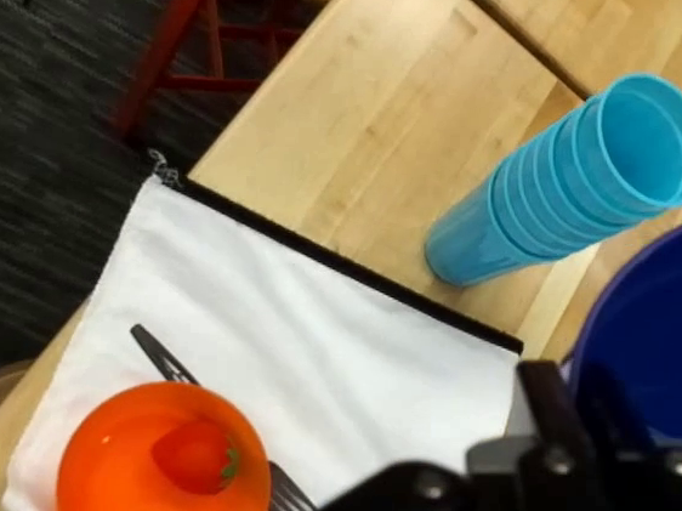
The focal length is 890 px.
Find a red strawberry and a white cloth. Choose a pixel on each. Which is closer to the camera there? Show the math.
Red strawberry: pixel (193, 450), depth ≈ 52.2 cm
White cloth: pixel (365, 387), depth ≈ 61.3 cm
Comparison: 52.2 < 61.3
Answer: red strawberry
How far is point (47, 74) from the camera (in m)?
1.508
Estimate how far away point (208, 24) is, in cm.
146.9
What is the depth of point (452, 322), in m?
0.650
